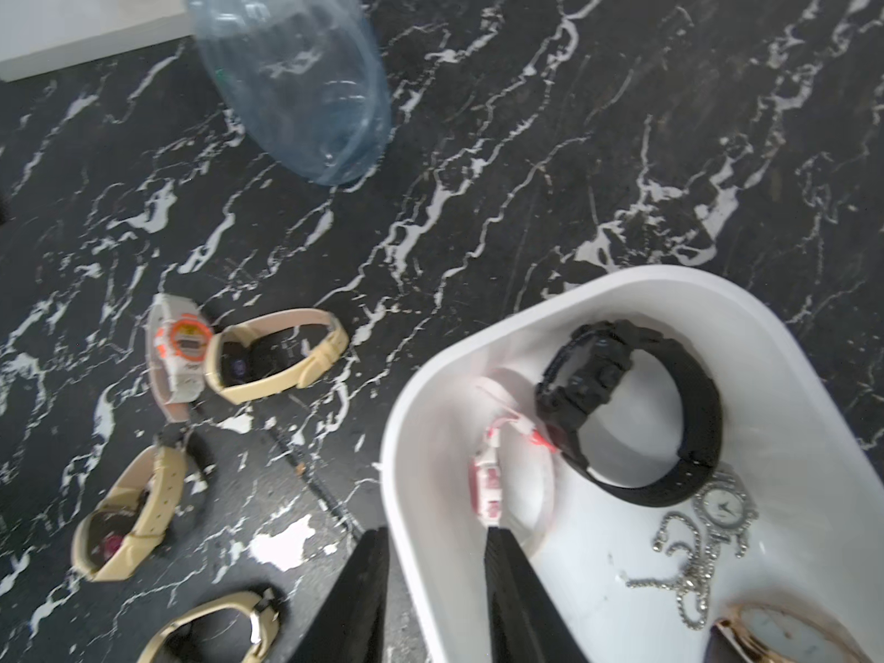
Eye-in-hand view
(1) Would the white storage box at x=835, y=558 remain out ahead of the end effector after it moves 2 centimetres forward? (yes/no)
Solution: yes
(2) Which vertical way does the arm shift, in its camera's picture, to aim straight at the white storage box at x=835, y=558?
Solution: down
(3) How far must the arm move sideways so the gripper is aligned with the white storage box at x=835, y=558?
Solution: right: 17.0 centimetres
